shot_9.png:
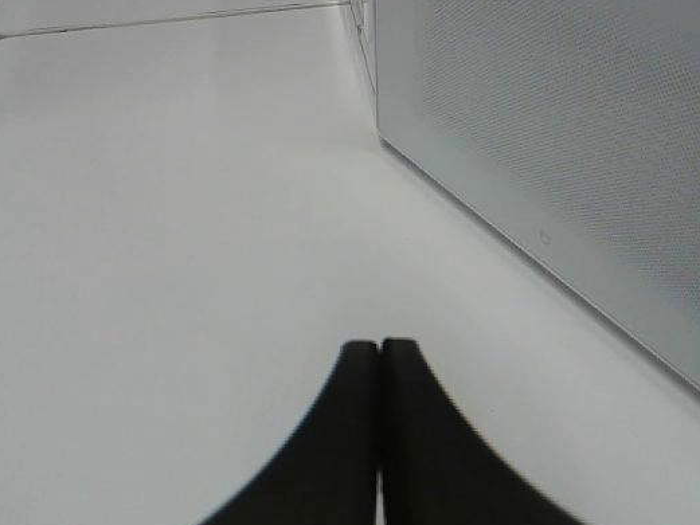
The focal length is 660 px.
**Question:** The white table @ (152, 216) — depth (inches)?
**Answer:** ~19.2 inches

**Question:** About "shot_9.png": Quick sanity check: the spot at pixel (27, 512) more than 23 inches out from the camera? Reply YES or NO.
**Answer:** NO

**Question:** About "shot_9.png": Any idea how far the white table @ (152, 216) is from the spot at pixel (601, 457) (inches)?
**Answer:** ~13.2 inches

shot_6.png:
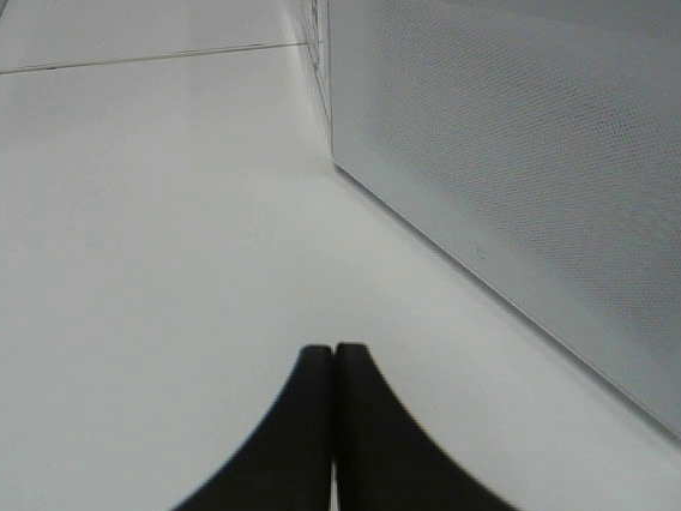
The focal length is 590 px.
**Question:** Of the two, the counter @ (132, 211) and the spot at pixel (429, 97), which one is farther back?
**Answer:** the counter @ (132, 211)

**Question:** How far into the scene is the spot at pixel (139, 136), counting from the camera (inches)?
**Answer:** ~22.1 inches

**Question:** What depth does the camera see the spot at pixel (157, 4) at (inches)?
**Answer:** ~28.6 inches

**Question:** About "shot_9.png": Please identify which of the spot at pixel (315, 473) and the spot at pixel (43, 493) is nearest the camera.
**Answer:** the spot at pixel (315, 473)

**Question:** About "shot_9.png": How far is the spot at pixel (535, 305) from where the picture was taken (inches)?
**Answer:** ~16.5 inches

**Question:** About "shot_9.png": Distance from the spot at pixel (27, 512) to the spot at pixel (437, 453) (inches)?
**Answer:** ~13.7 inches

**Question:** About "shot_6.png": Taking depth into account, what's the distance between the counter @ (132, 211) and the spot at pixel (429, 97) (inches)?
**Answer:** ~10.6 inches

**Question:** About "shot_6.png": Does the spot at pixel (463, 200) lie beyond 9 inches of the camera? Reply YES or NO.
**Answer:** YES

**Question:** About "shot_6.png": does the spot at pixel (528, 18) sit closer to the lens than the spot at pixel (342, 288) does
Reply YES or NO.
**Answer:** YES

